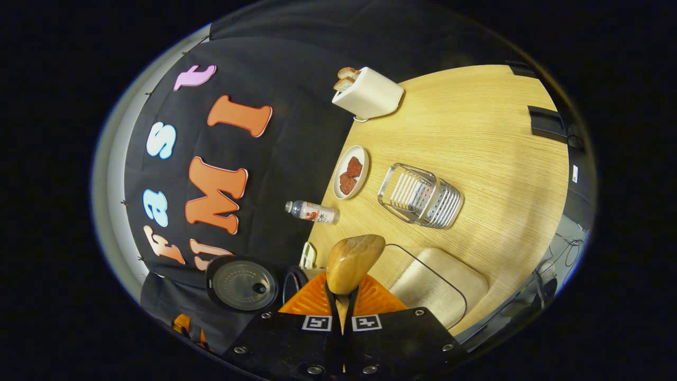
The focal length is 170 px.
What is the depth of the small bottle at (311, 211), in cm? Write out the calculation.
Real size ≈ 18.7 cm
Edge pixels: (285, 206), (338, 217)
Size in pixels = √((338 - 285)² + (217 - 206)²) = 54 px
Distance = focal length · real size / size in pixels = 170 · 18.7 / 54 = 58.9 cm
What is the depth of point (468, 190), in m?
0.21
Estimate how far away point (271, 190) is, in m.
0.74
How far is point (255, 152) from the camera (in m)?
0.66
